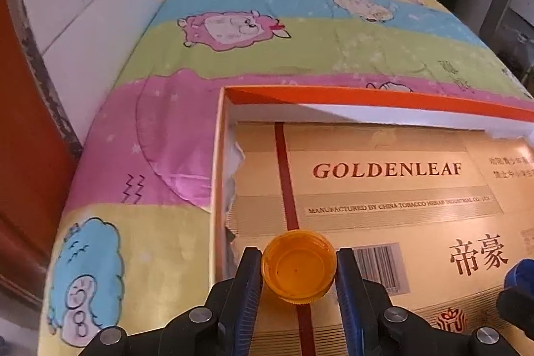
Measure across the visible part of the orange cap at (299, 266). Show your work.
True size ≈ 3.1 cm
Edges: (299, 229), (299, 303)
Size in the image = 303 - 229 = 74 px
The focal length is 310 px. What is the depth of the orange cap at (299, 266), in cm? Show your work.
Distance from the camera = focal length × true size / size in the image = 310 × 3.1 / 74 = 13.0 cm
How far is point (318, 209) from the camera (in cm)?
16.8
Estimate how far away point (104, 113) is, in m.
0.205
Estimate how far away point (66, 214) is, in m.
0.151
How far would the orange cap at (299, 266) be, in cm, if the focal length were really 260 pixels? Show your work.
Distance from the camera = focal length × true size / size in the image = 260 × 3.1 / 74 = 10.9 cm
